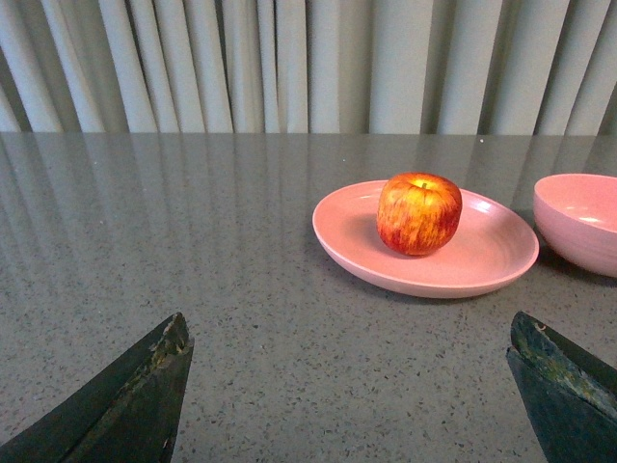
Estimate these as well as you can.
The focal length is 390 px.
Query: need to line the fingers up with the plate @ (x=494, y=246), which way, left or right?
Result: right
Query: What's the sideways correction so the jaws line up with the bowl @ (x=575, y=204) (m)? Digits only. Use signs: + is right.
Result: +0.257
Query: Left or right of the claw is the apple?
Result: right
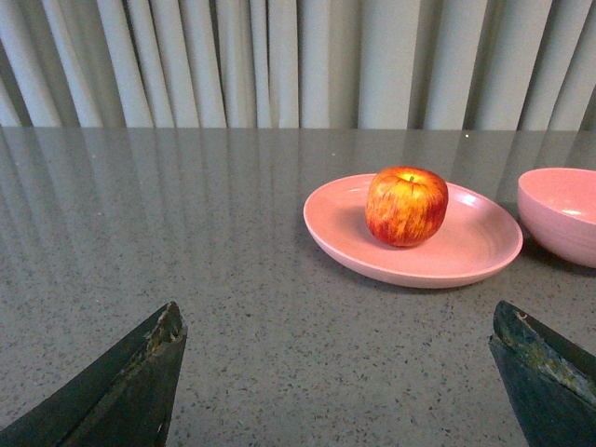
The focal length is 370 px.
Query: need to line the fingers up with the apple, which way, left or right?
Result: right
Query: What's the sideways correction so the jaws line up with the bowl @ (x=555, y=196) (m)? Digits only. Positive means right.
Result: +0.256
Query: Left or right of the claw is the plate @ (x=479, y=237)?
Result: right
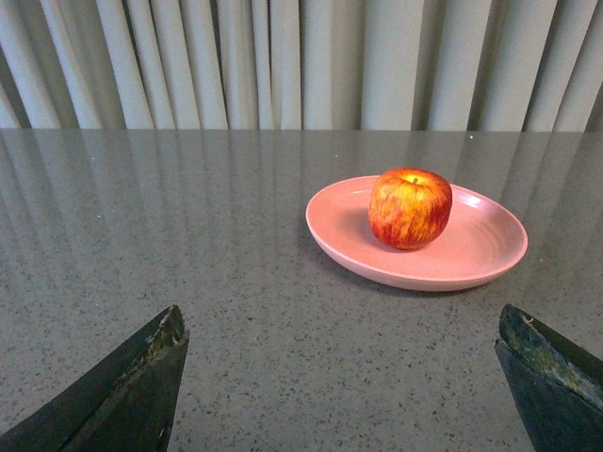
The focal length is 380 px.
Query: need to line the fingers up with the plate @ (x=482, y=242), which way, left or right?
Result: right
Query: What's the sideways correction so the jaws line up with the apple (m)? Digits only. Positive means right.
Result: +0.079
